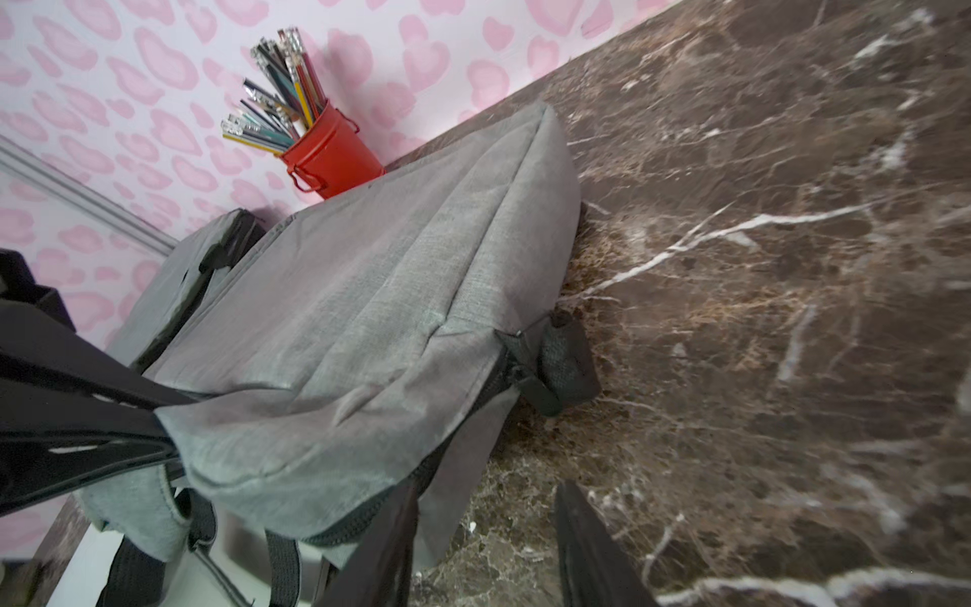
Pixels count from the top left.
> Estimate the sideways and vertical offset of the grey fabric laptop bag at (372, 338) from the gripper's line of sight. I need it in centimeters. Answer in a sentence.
It needs 4.7 cm to the left and 1.2 cm up.
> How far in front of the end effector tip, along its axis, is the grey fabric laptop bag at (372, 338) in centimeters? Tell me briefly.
6.0 cm in the pointing direction.
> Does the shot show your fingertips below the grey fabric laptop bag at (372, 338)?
Yes.
